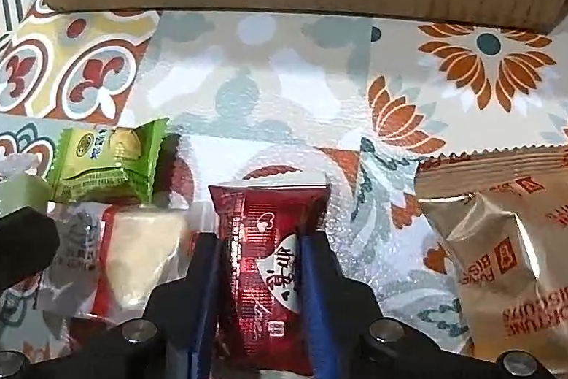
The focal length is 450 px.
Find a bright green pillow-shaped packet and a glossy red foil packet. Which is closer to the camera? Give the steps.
Bright green pillow-shaped packet: at (101, 163), depth ≈ 14.3 cm
Glossy red foil packet: at (263, 219), depth ≈ 11.5 cm
Comparison: 11.5 < 14.3
Answer: glossy red foil packet
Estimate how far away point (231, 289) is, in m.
0.107
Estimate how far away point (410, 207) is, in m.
0.128
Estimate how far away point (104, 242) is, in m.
0.132
